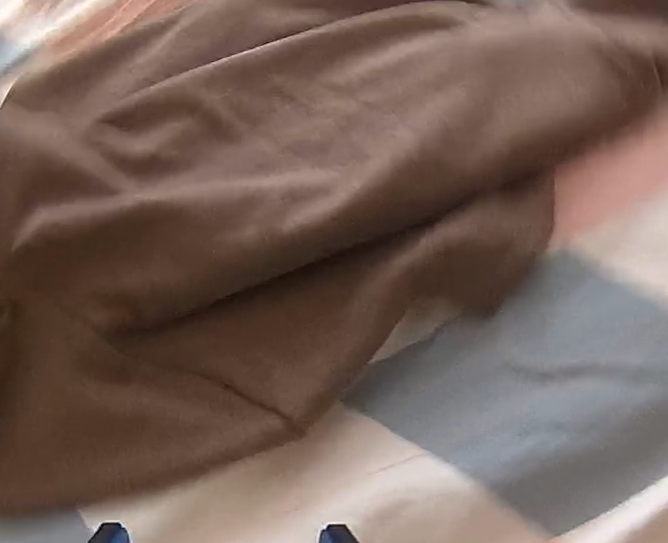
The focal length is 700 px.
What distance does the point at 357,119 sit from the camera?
403mm

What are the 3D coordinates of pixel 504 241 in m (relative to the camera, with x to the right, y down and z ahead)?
(0.084, -0.016, 0.342)

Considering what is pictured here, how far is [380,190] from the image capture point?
0.36 meters

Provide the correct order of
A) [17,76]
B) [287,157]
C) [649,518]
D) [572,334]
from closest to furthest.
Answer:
1. [649,518]
2. [572,334]
3. [287,157]
4. [17,76]

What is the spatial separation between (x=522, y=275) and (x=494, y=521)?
0.12 meters

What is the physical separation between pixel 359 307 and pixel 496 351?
70 mm

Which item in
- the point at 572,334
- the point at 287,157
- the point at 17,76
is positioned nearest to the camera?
the point at 572,334

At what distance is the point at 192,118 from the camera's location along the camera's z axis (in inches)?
16.22

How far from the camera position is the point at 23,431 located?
33.9 cm

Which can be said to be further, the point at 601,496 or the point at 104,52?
the point at 104,52

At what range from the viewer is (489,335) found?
0.33 meters

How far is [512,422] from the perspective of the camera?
0.31 metres

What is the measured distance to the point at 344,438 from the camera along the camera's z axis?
0.32 m

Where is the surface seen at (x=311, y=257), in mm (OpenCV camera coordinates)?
(-11, -7, 356)

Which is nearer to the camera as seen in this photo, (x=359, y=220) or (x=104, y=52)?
(x=359, y=220)

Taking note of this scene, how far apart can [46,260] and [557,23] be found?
33.4cm

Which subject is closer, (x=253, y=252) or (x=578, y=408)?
(x=578, y=408)

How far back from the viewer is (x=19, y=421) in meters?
0.34

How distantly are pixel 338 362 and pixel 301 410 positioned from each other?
0.095ft

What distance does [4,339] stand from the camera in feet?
1.17

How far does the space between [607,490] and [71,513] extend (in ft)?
0.83

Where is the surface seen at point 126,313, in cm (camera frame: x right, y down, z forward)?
(-10.7, 2.1, 35.3)

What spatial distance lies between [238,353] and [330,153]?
12.6cm
